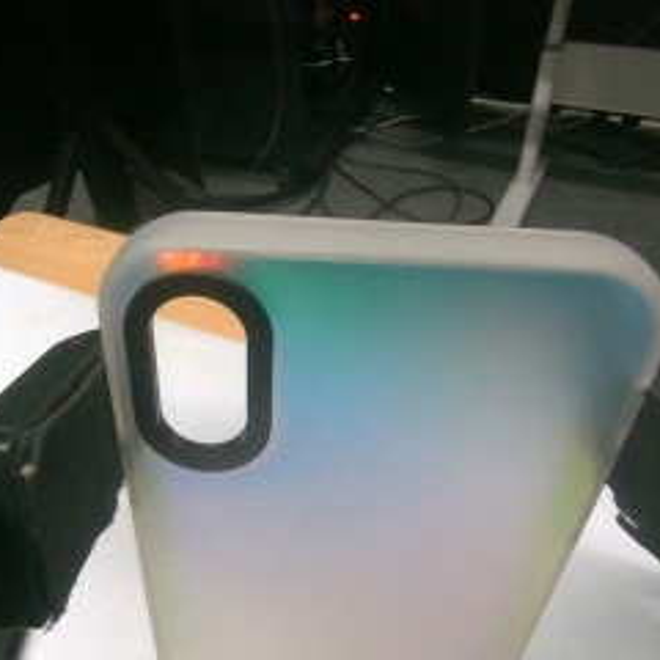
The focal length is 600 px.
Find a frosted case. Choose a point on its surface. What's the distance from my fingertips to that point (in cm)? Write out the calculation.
Where the fingertips would meet: pixel (345, 363), depth ~ 11.2 cm
Frosted case: pixel (378, 455), depth ~ 8.0 cm
Ahead = object depth - fingertip depth = 8.0 - 11.2 = -3.2 cm
Right of the fingertips ~ 0.2 cm
Down from the fingertips ~ 1.0 cm
Straight-line distance = sqrt(ahead**2 + right**2 + down**2) = sqrt((-3.2)**2 + 0.2**2 + 1.0**2) = 3.4 cm
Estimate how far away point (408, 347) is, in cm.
7.2
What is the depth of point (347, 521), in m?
0.085
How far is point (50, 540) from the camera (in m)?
0.070
